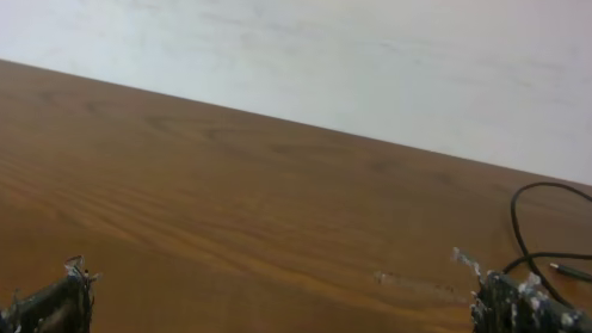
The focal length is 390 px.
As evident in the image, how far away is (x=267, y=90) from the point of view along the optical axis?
624 millimetres

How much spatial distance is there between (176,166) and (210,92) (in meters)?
0.222

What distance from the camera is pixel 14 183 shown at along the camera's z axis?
39.5cm

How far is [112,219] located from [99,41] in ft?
1.382

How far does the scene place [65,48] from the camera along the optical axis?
67.4 cm

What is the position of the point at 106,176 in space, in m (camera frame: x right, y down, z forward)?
(-0.216, 0.011, 0.429)

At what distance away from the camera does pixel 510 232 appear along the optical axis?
438 mm

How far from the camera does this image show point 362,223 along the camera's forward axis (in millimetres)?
414

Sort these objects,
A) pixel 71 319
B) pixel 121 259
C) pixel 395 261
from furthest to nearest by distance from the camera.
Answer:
pixel 395 261, pixel 121 259, pixel 71 319

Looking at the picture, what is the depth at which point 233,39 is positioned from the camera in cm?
59.9

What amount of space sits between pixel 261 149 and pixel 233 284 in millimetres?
247

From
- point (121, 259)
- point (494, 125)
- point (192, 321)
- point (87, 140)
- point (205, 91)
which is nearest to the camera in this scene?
point (192, 321)

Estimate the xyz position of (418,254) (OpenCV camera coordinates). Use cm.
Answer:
(11.9, 8.6, 38.4)

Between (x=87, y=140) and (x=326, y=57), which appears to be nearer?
(x=87, y=140)

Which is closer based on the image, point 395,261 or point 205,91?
point 395,261

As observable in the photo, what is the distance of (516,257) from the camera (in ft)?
1.317

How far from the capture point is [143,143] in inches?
19.83

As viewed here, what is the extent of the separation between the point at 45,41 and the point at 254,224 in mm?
577

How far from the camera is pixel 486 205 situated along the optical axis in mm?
480

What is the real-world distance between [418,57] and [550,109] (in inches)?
7.55

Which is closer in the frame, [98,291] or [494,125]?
[98,291]

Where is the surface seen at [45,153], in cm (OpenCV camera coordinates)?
(-30.4, -1.6, 45.2)

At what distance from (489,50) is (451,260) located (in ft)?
1.001
